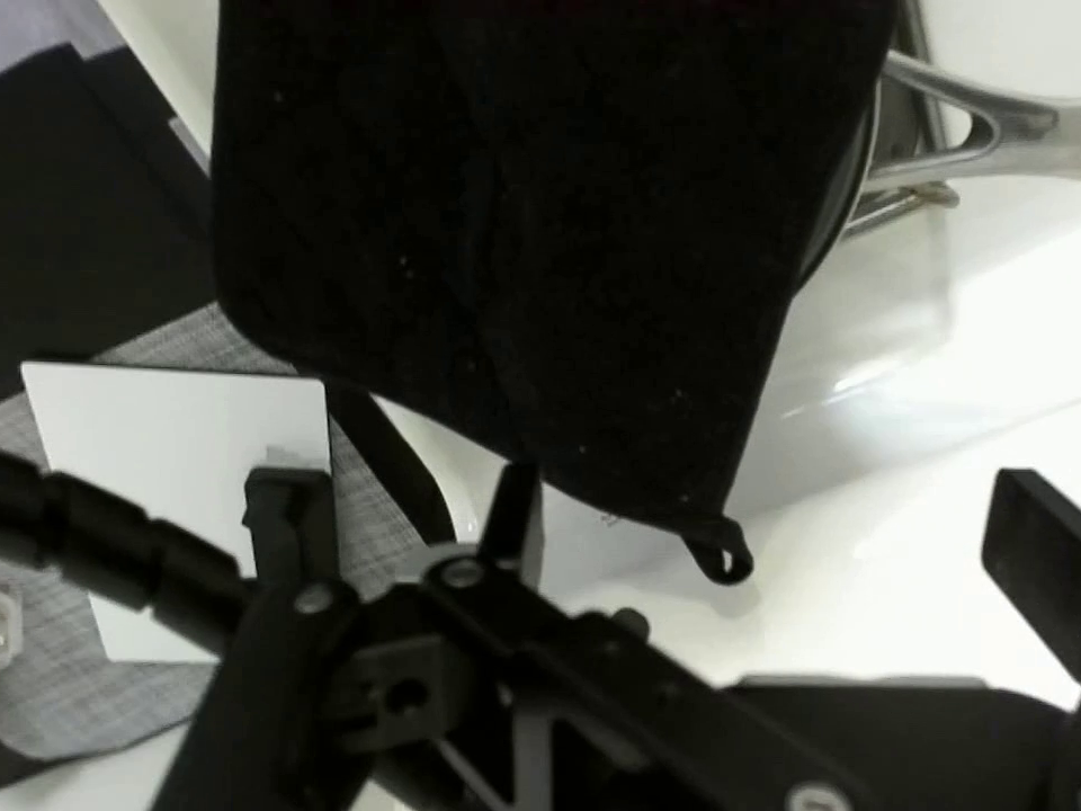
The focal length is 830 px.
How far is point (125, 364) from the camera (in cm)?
56.8
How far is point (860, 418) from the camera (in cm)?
46.5
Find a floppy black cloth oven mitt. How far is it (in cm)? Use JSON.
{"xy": [525, 178], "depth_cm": 22.9}
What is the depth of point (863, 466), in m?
0.483
